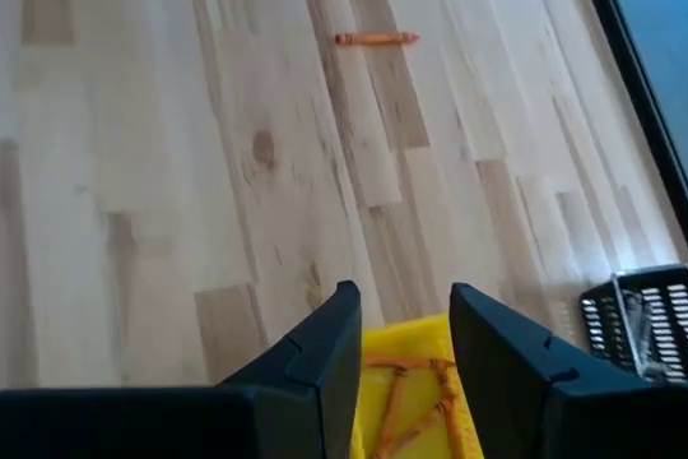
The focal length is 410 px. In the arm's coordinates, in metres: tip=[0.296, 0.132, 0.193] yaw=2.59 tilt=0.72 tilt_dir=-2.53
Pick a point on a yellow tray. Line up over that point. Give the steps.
Yellow tray: pixel (407, 334)
Spot straight below the gripper: (294, 332)
Offset right in the picture ≈ 0.076 m
Offset up in the picture ≈ -0.001 m
Picture right, in the arm's axes = (cos(yaw), sin(yaw)) = (cos(2.59), sin(2.59)) = (-0.852, 0.524)
Picture up, in the arm's axes = (-sin(yaw), cos(yaw)) = (-0.524, -0.852)
Move = offset right × picture right + offset up × picture up = 0.076 × (-0.852, 0.524) + (-0.001) × (-0.524, -0.852) = (-0.064, 0.041) m
New position = tip + move = (0.296, 0.132) + (-0.064, 0.041) = (0.232, 0.173) m
Length of the move = √((-0.064)² + 0.041²) = 0.076 m
Lined up already (within 0.02 m)? 0.076 ≥ 0.02, so no
